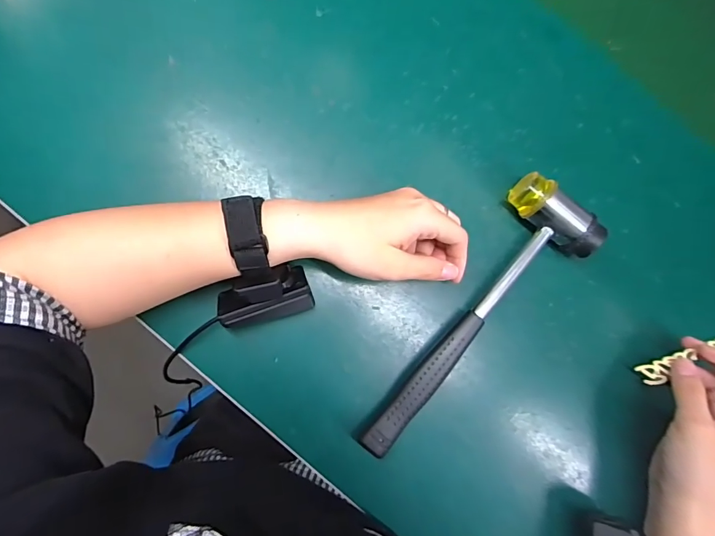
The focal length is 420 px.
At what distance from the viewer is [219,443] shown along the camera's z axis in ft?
1.50

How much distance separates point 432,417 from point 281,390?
13.4 cm

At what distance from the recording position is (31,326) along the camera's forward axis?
0.23 metres

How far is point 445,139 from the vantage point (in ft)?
1.19

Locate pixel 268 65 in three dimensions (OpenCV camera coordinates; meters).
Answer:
(-0.078, -0.175, 0.358)

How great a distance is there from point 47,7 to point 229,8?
0.493 feet

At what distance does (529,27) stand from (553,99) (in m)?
0.07

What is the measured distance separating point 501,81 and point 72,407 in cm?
40.1

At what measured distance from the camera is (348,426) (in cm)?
33.7

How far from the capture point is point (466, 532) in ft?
1.14

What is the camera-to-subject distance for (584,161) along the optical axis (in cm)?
37.8

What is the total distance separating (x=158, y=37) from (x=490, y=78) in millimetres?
287

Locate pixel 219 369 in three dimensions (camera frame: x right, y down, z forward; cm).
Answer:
(-11.0, 8.1, 32.8)

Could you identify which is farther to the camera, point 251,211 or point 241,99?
point 241,99

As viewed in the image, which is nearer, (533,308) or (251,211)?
(251,211)

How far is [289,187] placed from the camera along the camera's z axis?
0.35 m

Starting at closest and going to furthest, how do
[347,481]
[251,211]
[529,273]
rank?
[251,211] < [347,481] < [529,273]

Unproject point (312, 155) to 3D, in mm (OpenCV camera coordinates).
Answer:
(-39, -95, 351)

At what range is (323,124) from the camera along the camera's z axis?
0.35 m

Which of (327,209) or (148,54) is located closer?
(327,209)

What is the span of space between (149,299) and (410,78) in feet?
0.91

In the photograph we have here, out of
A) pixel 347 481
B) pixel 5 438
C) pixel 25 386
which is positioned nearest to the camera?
pixel 5 438

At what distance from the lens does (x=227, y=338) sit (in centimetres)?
33.1
